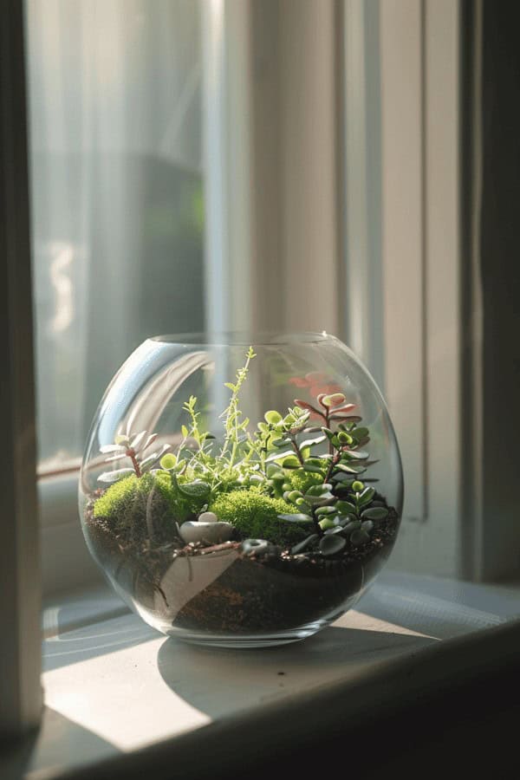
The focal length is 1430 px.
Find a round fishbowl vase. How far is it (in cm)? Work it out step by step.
Location: (240, 484)
Edge pixels: (97, 560), (386, 409)
Span in pixels = sqrt((386 - 97)^2 + (560 - 409)^2) = 326 px
Physical span: about 20.2 cm
Distance = focal length * physical span / span in pixels = 1430 * 20.2 / 326 = 88.6 cm
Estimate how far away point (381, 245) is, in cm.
111.8
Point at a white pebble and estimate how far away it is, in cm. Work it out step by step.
Location: (206, 531)
Edge pixels: (180, 531), (232, 532)
Span in pixels = sqrt((232 - 180)^2 + (532 - 531)^2) = 52 px
Physical span: about 3.1 cm
Distance = focal length * physical span / span in pixels = 1430 * 3.1 / 52 = 85.2 cm
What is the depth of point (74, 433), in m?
1.052
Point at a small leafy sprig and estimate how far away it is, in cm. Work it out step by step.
Location: (236, 414)
Edge pixels: (228, 465), (250, 347)
Span in pixels = sqrt((250 - 228)^2 + (465 - 347)^2) = 120 px
Physical span: about 7.7 cm
Distance = focal length * physical span / span in pixels = 1430 * 7.7 / 120 = 91.8 cm
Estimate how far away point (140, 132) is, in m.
1.075
